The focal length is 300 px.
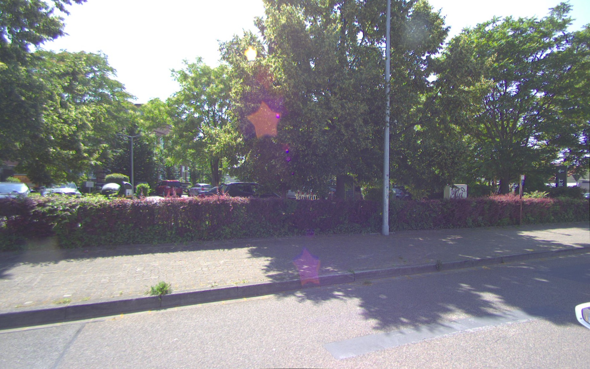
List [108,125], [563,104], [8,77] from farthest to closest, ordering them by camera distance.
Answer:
[108,125]
[563,104]
[8,77]

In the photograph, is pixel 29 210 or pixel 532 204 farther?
pixel 532 204

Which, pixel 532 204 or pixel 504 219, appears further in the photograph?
pixel 532 204

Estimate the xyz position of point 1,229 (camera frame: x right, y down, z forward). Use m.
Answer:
(-5.52, 0.78, 5.65)

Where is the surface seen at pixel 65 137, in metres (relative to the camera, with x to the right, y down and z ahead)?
(-6.40, -1.30, 8.34)

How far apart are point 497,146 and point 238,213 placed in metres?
17.4

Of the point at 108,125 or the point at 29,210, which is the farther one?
the point at 108,125

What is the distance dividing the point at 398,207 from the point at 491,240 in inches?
105

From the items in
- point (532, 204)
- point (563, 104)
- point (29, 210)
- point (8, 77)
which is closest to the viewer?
point (29, 210)

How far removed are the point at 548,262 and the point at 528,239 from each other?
2.80 metres

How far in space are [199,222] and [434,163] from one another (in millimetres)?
8296

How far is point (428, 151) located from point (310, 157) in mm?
4447

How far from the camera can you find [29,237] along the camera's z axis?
5832 millimetres

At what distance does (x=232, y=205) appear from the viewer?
24.3 feet

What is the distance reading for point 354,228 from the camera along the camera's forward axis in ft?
29.4

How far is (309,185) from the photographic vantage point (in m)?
10.0

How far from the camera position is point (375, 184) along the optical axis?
48.2 feet

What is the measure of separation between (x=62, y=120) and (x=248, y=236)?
647 centimetres

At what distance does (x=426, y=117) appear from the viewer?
1149 centimetres

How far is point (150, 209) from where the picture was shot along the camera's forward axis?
6.71 m

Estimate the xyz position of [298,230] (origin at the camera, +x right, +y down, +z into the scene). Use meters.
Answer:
(0.04, 1.14, 8.28)

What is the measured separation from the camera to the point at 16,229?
5693mm

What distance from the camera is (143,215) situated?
6584mm
